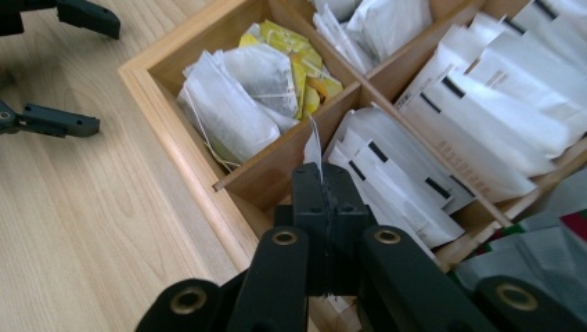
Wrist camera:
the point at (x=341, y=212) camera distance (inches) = 3.1
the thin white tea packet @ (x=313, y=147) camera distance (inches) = 5.0
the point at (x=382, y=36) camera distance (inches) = 5.5
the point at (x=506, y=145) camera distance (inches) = 4.1
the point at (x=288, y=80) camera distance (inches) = 5.2
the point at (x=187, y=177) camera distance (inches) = 4.7
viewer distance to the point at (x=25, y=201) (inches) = 8.4
